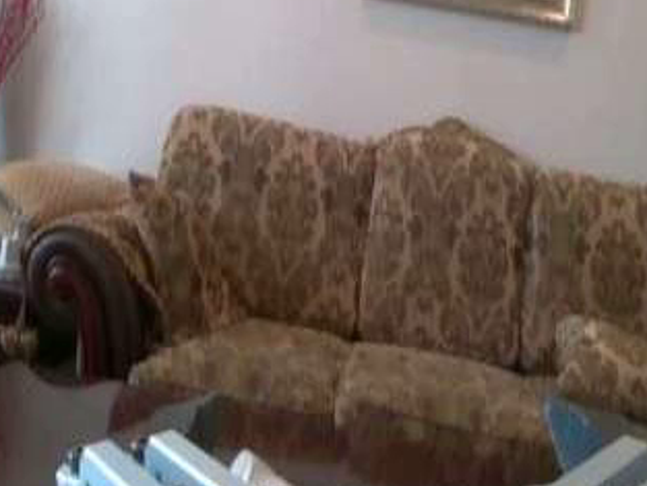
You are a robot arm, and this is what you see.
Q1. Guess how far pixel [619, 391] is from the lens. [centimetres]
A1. Around 173 cm.

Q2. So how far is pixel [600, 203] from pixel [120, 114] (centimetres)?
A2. Around 180 cm.

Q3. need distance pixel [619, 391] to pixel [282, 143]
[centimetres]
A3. Around 121 cm.

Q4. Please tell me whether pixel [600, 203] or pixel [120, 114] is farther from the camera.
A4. Pixel [120, 114].

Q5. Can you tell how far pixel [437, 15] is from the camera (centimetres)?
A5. Around 249 cm.

